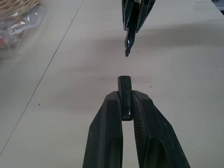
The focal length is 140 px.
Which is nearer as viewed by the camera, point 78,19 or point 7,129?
point 7,129

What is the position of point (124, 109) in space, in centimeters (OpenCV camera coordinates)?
(0.8, 1.6, 9.0)

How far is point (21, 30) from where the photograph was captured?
1.001 ft

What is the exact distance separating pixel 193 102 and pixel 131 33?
0.444 feet

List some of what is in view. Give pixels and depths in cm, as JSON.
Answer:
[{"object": "marker", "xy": [130, 38], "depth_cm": 13.4}, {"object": "cap", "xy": [125, 91], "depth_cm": 9.5}]

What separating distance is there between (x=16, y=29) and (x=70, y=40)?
0.391 ft

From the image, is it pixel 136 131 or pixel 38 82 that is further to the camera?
pixel 38 82

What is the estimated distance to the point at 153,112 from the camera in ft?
0.231

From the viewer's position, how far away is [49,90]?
0.238m

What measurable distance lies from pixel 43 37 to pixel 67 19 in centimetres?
9.7

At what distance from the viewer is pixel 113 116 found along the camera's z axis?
68 millimetres

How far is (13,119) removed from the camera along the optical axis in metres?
0.210

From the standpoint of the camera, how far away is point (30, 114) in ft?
0.695

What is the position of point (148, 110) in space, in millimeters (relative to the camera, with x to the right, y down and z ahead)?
(19, 13, 72)

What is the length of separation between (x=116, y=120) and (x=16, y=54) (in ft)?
1.127

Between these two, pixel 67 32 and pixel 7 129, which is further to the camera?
pixel 67 32

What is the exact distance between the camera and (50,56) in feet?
0.975

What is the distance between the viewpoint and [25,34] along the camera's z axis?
0.363m
